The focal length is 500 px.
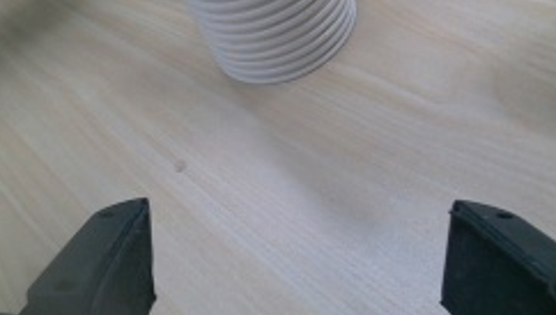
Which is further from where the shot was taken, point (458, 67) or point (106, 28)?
point (106, 28)

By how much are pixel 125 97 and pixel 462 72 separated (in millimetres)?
165

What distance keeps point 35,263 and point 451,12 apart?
0.698 ft

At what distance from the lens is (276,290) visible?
0.564ft

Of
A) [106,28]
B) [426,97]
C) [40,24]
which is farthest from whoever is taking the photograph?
[40,24]

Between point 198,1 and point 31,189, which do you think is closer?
point 198,1

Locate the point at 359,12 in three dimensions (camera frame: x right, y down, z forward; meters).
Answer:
(0.038, -0.067, 0.241)

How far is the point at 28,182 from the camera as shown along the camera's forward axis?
0.251 metres

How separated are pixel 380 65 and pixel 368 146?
42 millimetres

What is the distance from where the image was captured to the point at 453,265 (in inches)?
3.81

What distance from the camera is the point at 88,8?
333mm

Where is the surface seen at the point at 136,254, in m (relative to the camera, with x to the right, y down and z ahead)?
(-0.025, 0.017, 0.087)

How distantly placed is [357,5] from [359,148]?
0.083 m

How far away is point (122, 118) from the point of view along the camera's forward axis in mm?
255

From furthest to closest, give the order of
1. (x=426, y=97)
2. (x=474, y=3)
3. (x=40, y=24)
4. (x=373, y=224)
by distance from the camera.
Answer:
(x=40, y=24), (x=474, y=3), (x=426, y=97), (x=373, y=224)

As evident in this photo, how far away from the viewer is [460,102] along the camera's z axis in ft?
0.633

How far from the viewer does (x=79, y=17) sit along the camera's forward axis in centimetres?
33.0

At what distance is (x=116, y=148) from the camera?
243 millimetres

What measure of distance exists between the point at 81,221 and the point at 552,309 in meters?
0.200

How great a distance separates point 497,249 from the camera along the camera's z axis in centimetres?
8.2

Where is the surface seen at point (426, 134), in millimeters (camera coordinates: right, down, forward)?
(55, -8, 190)

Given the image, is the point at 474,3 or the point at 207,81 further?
the point at 207,81

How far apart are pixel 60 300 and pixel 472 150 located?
0.152m
